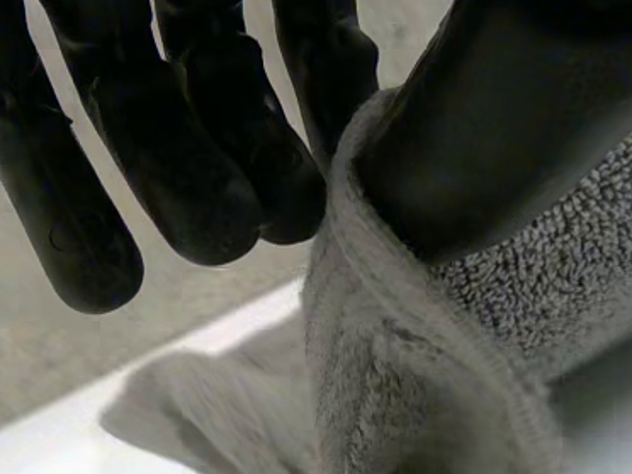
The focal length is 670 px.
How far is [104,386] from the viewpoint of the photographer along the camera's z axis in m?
0.518

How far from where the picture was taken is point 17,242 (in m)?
0.518

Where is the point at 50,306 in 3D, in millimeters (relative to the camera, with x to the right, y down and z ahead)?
(-214, 56, 526)

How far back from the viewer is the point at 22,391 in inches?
20.35

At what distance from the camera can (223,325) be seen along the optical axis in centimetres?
55.4

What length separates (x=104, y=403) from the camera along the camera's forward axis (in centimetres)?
48.0

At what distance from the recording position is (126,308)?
54.9 centimetres

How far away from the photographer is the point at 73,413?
48.6cm

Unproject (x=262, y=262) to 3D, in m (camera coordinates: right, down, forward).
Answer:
(-0.048, 0.023, 0.595)

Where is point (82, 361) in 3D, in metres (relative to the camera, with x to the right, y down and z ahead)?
(-0.192, 0.102, 0.535)

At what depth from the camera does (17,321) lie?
0.517 m

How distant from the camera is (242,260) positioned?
1.928ft
